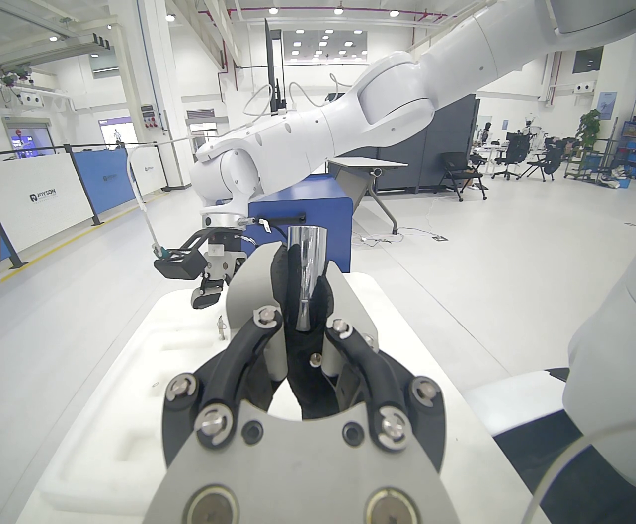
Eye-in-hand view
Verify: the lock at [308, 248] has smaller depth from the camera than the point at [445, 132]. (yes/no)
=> Yes.
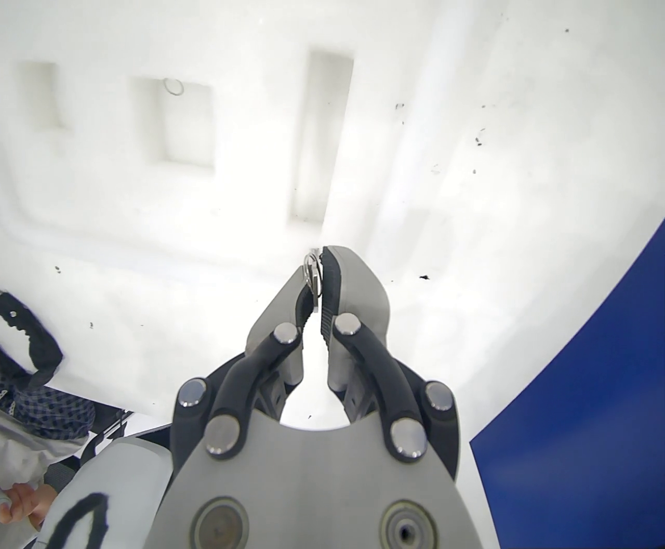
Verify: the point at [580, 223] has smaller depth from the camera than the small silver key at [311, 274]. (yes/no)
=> No.
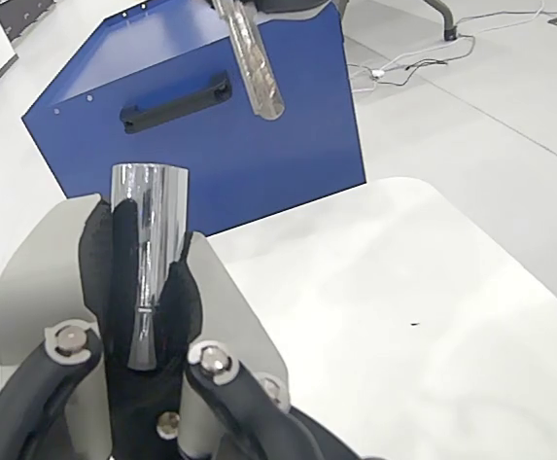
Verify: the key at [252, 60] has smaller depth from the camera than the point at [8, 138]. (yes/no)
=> Yes.
